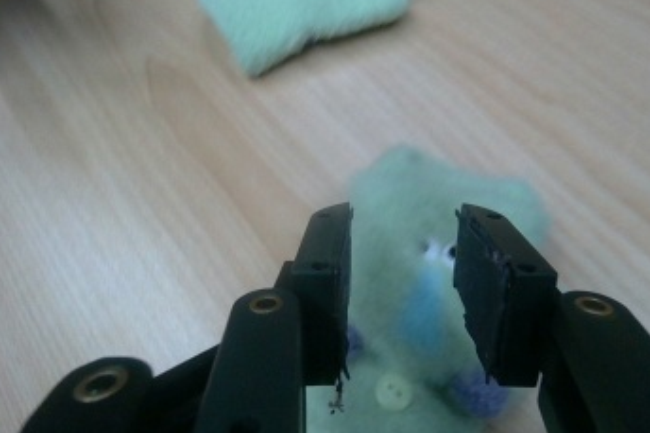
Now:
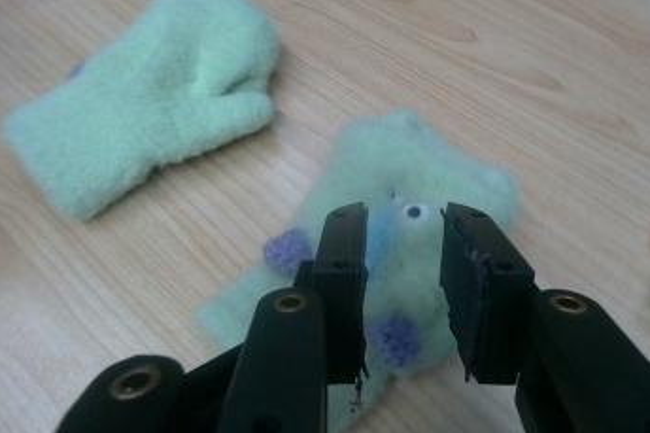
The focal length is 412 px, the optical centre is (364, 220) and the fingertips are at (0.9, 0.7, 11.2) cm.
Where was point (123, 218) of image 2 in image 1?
[282, 80]
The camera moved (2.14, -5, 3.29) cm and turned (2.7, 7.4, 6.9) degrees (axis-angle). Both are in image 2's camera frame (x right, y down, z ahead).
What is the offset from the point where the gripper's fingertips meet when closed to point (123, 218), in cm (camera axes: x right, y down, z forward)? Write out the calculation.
Same point in image 1: (282, 80)
Lens distortion: small
With the camera's turn undone = (282, 80) rotated by (-2.7, -7.4, -6.9) degrees = (211, 111)
Disparity in y = 111 - 218 = -107 px
Pixels from centre = 111 - 220 = -109 px
Depth = (focal length * move down - pixels from centre * move ahead) / disparity = (412 * (-5) - (-109) * 3.29) / (-107) = (-2060 - (-358.61)) / (-107) = -1701.39 / (-107) = 15.9 cm
Right of the camera = (x - centre x) * depth / focal length = (123 - 364) * 15.9 / 412 = -9.3 cm
Down from the camera = (y - centre y) * depth / focal length = (218 - 220) * 15.9 / 412 = -0.1 cm
Offset = (right, down, depth) - fingertips = (-9.3, -0.1, 15.9) - (0.9, 0.7, 11.2) = (-10.2, -0.8, 4.7) cm
If I closed now, would that point be between the fingertips? no
